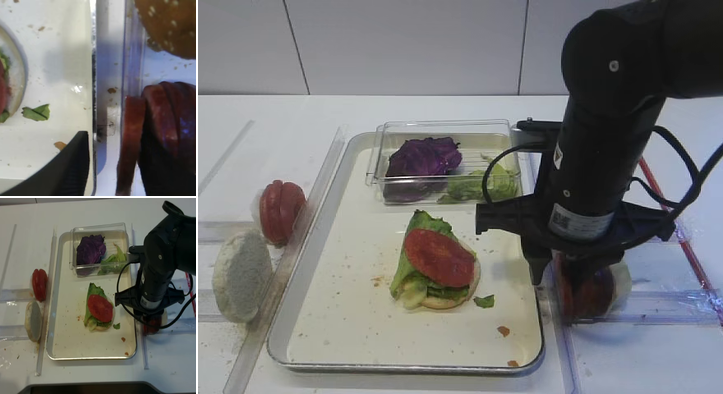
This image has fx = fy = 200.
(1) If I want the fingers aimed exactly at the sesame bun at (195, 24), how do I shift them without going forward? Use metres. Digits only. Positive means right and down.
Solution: [+0.030, -0.070]
